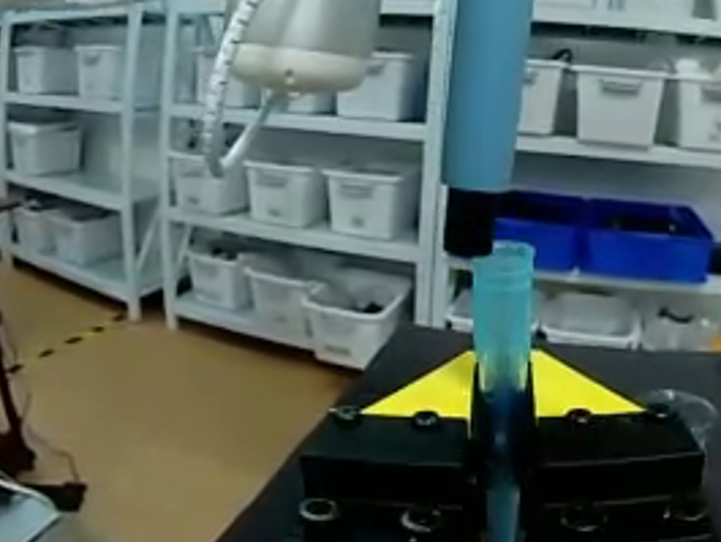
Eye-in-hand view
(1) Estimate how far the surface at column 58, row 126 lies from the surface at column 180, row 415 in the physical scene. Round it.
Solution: It's about 1.8 metres.
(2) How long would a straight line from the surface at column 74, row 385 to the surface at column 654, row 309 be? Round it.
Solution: I get 2.2 metres.
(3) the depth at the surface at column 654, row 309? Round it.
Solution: 2.0 metres or so.
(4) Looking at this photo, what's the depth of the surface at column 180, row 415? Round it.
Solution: I'd estimate 1.8 metres.
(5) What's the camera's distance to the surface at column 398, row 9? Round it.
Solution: 1.8 metres or so.
